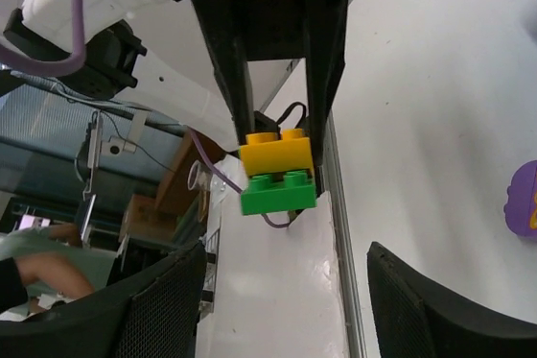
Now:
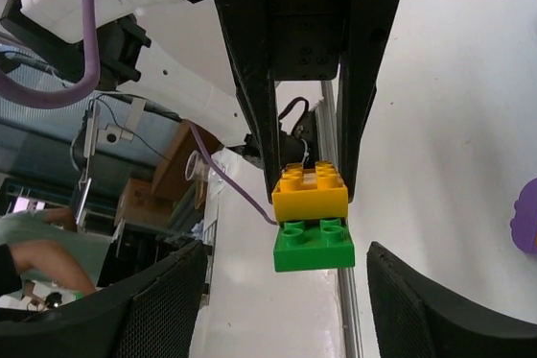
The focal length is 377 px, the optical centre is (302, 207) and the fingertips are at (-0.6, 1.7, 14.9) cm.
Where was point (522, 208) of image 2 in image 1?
[514, 193]
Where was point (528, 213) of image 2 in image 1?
[521, 197]
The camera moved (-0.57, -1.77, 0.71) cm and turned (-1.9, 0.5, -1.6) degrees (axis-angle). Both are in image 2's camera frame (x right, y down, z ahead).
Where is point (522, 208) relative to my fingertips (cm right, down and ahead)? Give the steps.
Match in image 1: (514, 193)
Lens distortion: small
Without the rotation = (514, 193) rotated by (1.9, -0.5, 1.6) degrees = (510, 186)
Parallax in y = 186 − 208 = -22 px
Pixels from centre = 186 − 207 = -21 px
Depth = (focal length × move down − pixels from centre × move ahead) / parallax = (377 × (-1.77) − (-21) × 0.71) / (-22) = (-667.29 − (-14.91)) / (-22) = -652.38 / (-22) = 29.7 cm
Right of the camera ≈ 17.6 cm
Down from the camera ≈ 0.1 cm
Offset = (right, down, depth) − fingertips = (17.6, 0.1, 29.7) − (-0.6, 1.7, 14.9) = (18.2, -1.6, 14.8) cm
Would the fingertips close on that exact spot? no
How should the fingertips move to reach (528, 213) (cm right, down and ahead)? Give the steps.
Match in image 1: (521, 197)
Lens distortion: small
Without the rotation = (521, 197) rotated by (1.9, -0.5, 1.6) degrees = (517, 191)
Parallax in y = 191 − 213 = -22 px
Pixels from centre = 191 − 207 = -16 px
Depth = (focal length × move down − pixels from centre × move ahead) / parallax = (377 × (-1.77) − (-16) × 0.71) / (-22) = (-667.29 − (-11.36)) / (-22) = -655.93 / (-22) = 29.8 cm
Right of the camera ≈ 18.1 cm
Down from the camera ≈ 0.5 cm
Offset = (right, down, depth) − fingertips = (18.1, 0.5, 29.8) − (-0.6, 1.7, 14.9) = (18.7, -1.2, 14.9) cm
Would the fingertips close on that exact spot? no
